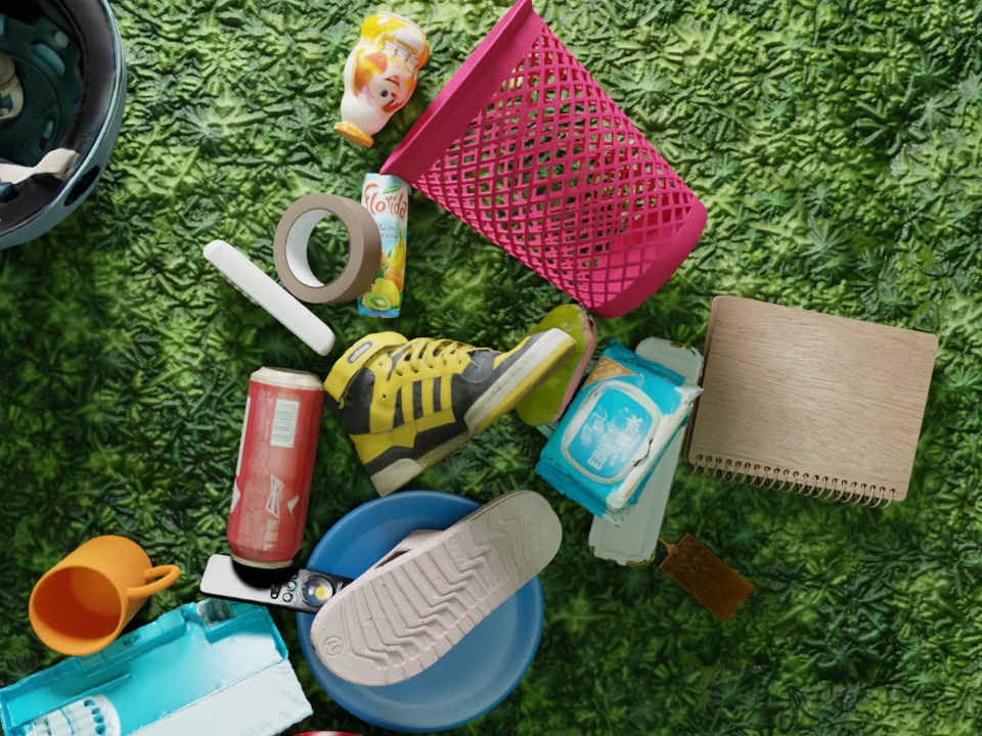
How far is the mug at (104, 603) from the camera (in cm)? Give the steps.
Edges: (42, 642), (140, 546)
Real size across the line of sight ≈ 11.8 cm
Size in the image = √((140 − 42)² + (642 − 546)²) = 137 px
Focal length ≈ 940 px
Depth = focal length × real size / size in the image = 940 × 11.8 / 137 = 81.0 cm
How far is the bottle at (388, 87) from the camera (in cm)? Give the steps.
Edges: (406, 17), (350, 141)
Real size across the line of sight ≈ 11.6 cm
Size in the image = √((406 − 350)² + (141 − 17)²) = 136 px
Depth = focal length × real size / size in the image = 940 × 11.6 / 136 = 80.2 cm
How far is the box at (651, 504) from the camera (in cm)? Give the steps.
Edges: (673, 341), (617, 563)
Real size across the line of sight ≈ 20.9 cm
Size in the image = √((673 − 617)² + (563 − 341)²) = 229 px
Depth = focal length × real size / size in the image = 940 × 20.9 / 229 = 85.8 cm
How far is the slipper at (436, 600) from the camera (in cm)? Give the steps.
Edges: (331, 672), (545, 499)
Real size across the line of sight ≈ 24.0 cm
Size in the image = √((545 − 331)² + (672 − 499)²) = 275 px
Depth = focal length × real size / size in the image = 940 × 24.0 / 275 = 82.0 cm
